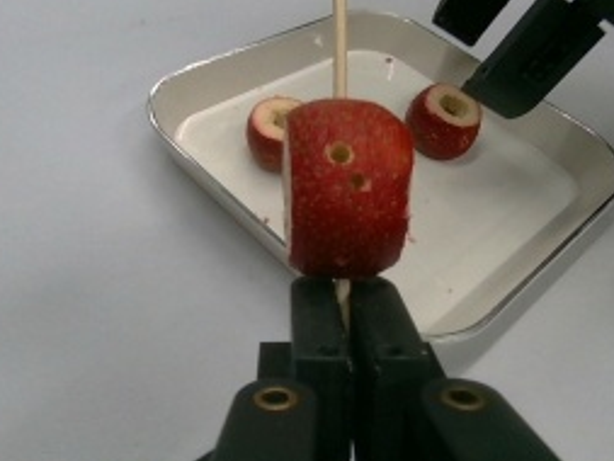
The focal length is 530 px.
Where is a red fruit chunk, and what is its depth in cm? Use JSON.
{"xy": [350, 156], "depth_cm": 8.5}
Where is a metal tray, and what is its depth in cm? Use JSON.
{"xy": [508, 205], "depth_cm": 21.2}
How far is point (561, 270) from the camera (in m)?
0.20
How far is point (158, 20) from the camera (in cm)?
26.5
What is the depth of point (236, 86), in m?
0.23
